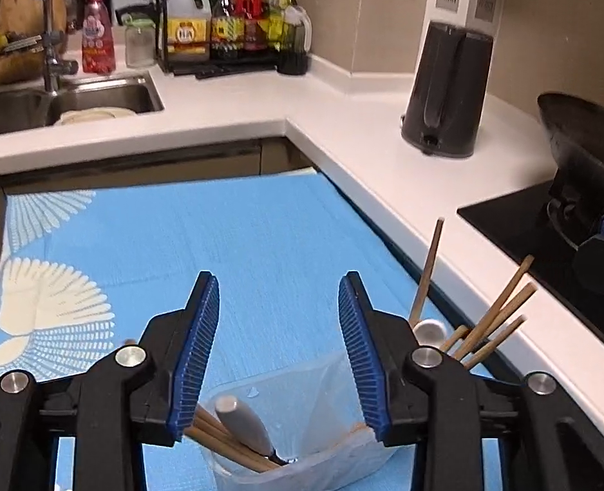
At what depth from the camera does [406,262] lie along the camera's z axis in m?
0.552

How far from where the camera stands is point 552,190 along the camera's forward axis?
597 millimetres

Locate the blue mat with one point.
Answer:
(268, 240)

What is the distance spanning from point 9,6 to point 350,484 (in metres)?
1.098

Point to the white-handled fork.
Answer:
[236,417]

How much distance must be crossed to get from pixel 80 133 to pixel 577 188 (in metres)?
0.856

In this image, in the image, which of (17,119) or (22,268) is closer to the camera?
(22,268)

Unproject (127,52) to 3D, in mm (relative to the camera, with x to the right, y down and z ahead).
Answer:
(-514, -554, 982)

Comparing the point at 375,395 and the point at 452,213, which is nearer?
the point at 375,395

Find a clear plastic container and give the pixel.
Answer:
(299,471)

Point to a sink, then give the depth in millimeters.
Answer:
(20,109), 834 millimeters

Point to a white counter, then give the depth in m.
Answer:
(407,175), 0.637 m

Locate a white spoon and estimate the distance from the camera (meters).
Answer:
(427, 328), 0.229 meters

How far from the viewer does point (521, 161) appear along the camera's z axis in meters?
0.748

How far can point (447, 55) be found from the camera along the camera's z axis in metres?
0.582

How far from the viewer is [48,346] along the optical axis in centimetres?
35.2

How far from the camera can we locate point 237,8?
3.113 ft

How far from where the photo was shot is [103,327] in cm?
38.9

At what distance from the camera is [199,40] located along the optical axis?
951 mm

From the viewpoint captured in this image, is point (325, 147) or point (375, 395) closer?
point (375, 395)

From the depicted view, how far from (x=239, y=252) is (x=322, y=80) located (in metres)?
0.696

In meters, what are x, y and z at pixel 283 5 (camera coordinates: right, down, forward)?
(-0.047, -0.688, 0.994)

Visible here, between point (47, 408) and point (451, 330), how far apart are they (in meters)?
0.463
